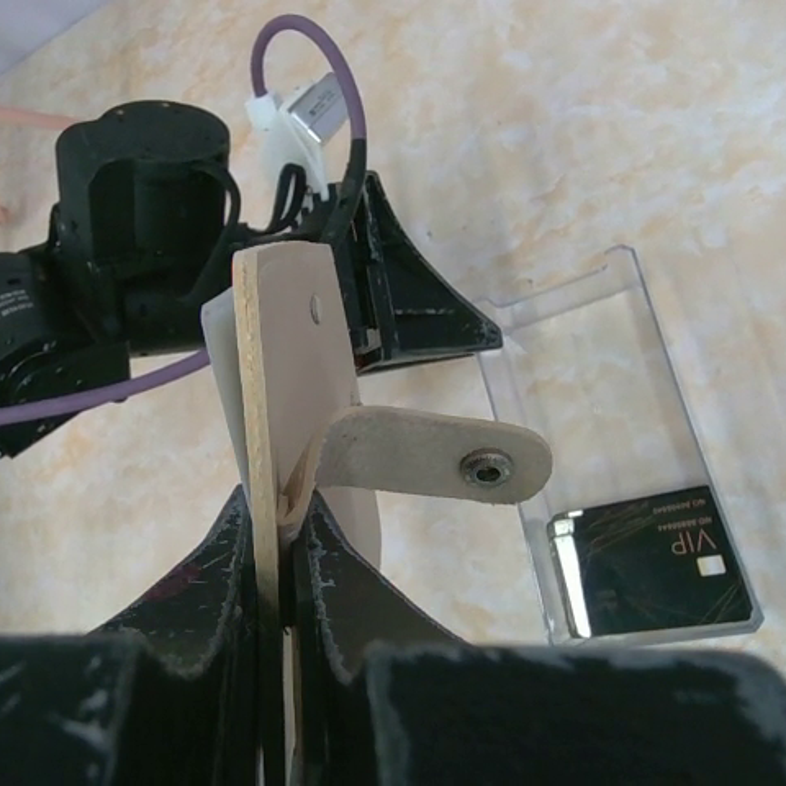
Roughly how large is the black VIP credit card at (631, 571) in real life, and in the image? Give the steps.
Actual size ≈ 8.7 cm
Opposite edges: (562, 585), (734, 552)
Size in the image = √((734 - 562)² + (585 - 552)²) = 175 px
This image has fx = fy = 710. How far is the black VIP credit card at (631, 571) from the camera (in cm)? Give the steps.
Depth = focal length × actual size / size in the image = 710 × 8.7 / 175 = 35.3 cm
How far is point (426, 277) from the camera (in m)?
0.39
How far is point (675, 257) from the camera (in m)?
0.41
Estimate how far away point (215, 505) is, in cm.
56.1
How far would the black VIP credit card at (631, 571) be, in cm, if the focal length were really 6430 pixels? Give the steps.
Depth = focal length × actual size / size in the image = 6430 × 8.7 / 175 = 319.7 cm
